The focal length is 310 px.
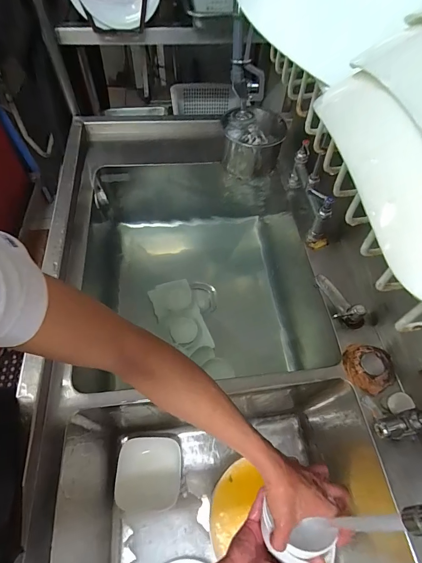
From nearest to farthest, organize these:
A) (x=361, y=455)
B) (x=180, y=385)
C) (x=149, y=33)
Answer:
(x=180, y=385) < (x=361, y=455) < (x=149, y=33)

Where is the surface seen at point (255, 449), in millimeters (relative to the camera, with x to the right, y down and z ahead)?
(56, 212, 392)

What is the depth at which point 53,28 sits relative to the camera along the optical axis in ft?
2.784

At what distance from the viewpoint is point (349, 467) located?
71.4 centimetres

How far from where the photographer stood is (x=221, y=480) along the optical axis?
2.354 ft

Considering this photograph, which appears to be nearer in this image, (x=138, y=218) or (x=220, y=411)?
(x=220, y=411)

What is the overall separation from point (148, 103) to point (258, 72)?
84.1 cm

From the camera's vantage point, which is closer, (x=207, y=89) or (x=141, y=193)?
(x=141, y=193)

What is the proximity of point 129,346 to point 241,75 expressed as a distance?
0.766 meters

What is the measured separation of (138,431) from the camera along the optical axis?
0.809 meters

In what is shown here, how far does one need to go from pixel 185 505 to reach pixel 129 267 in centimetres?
66.3

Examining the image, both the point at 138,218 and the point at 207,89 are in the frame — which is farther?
the point at 207,89

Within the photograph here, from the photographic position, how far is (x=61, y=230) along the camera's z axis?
726 millimetres

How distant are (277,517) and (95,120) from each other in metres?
1.079

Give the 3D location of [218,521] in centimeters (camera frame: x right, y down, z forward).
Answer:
(1.7, 53.3, 69.0)

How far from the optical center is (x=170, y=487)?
73.7 cm

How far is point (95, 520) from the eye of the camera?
661 millimetres

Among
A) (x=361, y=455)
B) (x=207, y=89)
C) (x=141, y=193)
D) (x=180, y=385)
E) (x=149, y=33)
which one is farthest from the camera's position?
(x=207, y=89)

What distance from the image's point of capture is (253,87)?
0.782 m

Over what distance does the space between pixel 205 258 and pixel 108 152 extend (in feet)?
1.548

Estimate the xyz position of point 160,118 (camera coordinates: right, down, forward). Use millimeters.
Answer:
(-162, -524, 1000)

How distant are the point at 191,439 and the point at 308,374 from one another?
1.400 ft

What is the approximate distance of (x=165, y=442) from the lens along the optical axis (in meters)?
0.804
